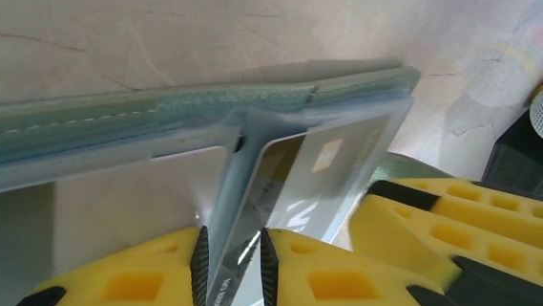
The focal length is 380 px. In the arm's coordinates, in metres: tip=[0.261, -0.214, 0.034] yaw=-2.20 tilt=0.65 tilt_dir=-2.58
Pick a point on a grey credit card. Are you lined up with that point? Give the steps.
Grey credit card: pixel (314, 166)
Going straight down, the gripper lands at: (219, 228)
Offset right in the picture ≈ 0.032 m
Offset up in the picture ≈ 0.004 m
Picture right, in the arm's axes = (cos(yaw), sin(yaw)) = (cos(-2.20), sin(-2.20)) = (-0.589, -0.808)
Picture up, in the arm's axes = (-sin(yaw), cos(yaw)) = (0.808, -0.589)
Move = offset right × picture right + offset up × picture up = 0.032 × (-0.589, -0.808) + 0.004 × (0.808, -0.589) = (-0.016, -0.028) m
New position = tip + move = (0.261, -0.214) + (-0.016, -0.028) = (0.245, -0.242) m
Distance to move = √((-0.016)² + (-0.028)²) = 0.032 m
Lined up (within 0.02 m)? 0.032 ≥ 0.02, so no
